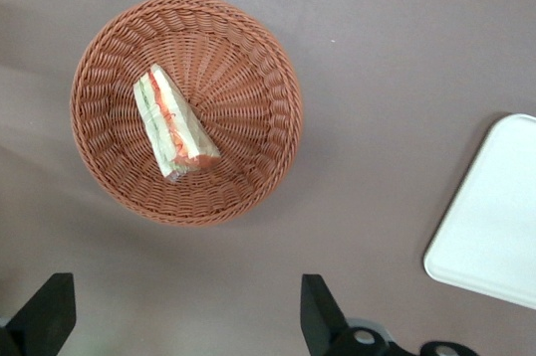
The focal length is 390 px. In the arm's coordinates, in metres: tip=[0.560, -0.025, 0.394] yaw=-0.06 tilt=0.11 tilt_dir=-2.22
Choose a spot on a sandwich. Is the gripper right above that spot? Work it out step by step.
Sandwich: at (173, 126)
Going straight down, the gripper lands at: (226, 124)
Gap right in the image: about -0.057 m
Gap up in the image: about 0.013 m
Image right, in the arm's axes = (cos(yaw), sin(yaw)) = (cos(-0.06), sin(-0.06)) = (0.998, -0.060)
Image up, in the arm's axes = (-sin(yaw), cos(yaw)) = (0.060, 0.998)
Move = gap right * image right + gap up * image up = -0.057 * (0.998, -0.060) + 0.013 * (0.060, 0.998) = (-0.056, 0.016) m
New position = tip + move = (0.560, -0.025) + (-0.056, 0.016) = (0.504, -0.009) m
Length of the move = sqrt((-0.056)^2 + 0.016^2) = 0.058 m
Lined up (within 0.02 m)? 0.058 >= 0.02, so no
